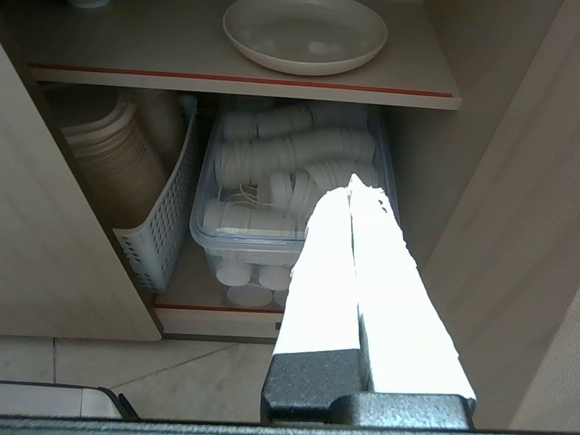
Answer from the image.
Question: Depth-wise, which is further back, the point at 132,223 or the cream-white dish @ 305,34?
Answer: The point at 132,223.

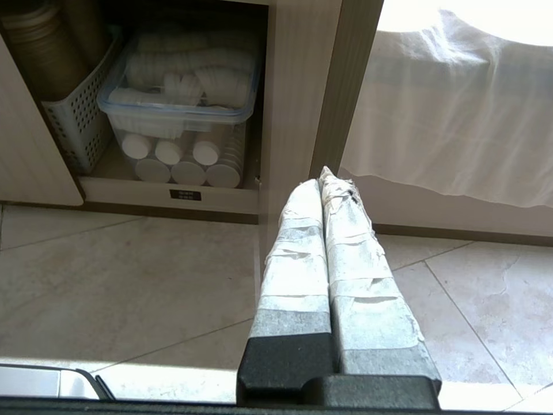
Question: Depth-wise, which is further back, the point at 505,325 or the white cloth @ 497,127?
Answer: The point at 505,325.

